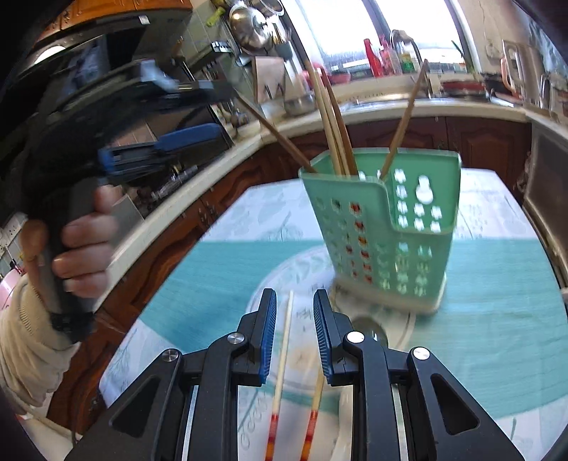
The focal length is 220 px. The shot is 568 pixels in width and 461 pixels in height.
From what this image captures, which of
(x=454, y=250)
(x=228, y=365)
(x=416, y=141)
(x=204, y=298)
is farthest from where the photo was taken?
(x=416, y=141)

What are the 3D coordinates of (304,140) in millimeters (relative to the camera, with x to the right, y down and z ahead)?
(47, -397, 767)

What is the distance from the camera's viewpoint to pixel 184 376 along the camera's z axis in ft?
0.201

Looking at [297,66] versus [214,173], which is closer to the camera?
[214,173]

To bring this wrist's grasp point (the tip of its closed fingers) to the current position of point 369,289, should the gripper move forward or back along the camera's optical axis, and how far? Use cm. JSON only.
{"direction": "forward", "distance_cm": 7.6}

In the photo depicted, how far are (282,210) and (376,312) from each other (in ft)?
0.886

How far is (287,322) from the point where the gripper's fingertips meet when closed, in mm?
104

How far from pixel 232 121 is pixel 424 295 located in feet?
3.694

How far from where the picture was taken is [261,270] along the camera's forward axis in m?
0.304

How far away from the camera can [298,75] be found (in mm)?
1028

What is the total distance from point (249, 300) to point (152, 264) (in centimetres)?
34.4

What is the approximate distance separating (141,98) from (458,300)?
1.027 ft

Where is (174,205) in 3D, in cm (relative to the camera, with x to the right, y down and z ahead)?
(-30.3, -9.9, 49.9)

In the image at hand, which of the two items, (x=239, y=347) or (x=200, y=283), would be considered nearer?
(x=239, y=347)

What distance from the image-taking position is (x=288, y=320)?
0.735 ft

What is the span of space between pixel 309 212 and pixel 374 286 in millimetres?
207

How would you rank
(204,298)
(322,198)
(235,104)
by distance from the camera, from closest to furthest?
1. (322,198)
2. (204,298)
3. (235,104)

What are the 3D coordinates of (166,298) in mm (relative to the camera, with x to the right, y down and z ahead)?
(-220, 95, 328)

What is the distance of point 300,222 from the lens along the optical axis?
0.360 meters

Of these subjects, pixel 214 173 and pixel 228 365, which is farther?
pixel 214 173

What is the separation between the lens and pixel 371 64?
0.861 metres

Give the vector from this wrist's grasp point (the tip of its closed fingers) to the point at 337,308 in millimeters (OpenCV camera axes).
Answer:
(47, 31, 89)

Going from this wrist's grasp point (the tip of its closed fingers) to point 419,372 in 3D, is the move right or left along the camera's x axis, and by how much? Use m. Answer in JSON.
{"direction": "right", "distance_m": 0.042}

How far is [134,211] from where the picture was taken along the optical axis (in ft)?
1.484

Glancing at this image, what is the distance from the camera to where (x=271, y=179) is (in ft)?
2.994

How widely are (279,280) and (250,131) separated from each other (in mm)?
882

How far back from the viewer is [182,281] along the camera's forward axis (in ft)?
1.149
